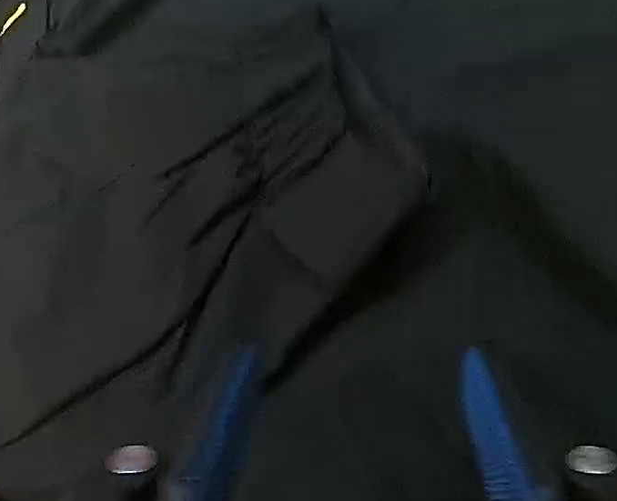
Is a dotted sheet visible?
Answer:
No.
distance camera the surface at x=557, y=440
Roughly is fine. Reply in plain English.
Answer:
0.08 m or so.
Quick one: the black garment located at x=551, y=143 or the surface at x=236, y=125, which is farther out from the camera? Reply in plain English.
Answer:
The surface at x=236, y=125.
